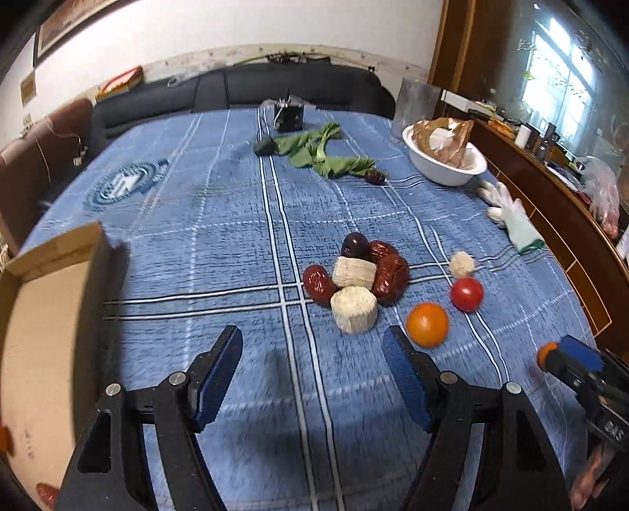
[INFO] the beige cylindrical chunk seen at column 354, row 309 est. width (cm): 3.0
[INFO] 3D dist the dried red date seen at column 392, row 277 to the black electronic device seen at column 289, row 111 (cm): 37.0
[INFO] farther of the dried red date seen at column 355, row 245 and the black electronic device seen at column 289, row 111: black electronic device
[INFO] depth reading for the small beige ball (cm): 20.1
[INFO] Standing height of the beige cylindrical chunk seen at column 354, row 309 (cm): 2.1
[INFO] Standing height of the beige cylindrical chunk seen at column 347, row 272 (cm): 2.1
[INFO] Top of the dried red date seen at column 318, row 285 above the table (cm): 1.7
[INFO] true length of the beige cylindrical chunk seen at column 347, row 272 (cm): 3.1
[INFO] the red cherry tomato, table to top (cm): 2.4
